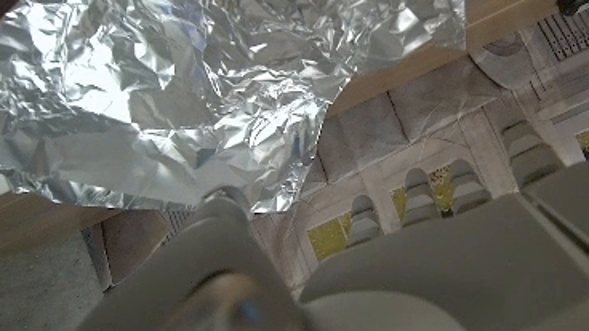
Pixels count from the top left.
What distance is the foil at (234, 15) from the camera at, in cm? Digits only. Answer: 15.7
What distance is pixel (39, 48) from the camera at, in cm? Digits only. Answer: 19.9
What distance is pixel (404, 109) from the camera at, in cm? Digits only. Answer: 66.6
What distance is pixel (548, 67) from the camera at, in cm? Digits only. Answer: 55.2
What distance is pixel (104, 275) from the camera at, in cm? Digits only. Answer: 98.8
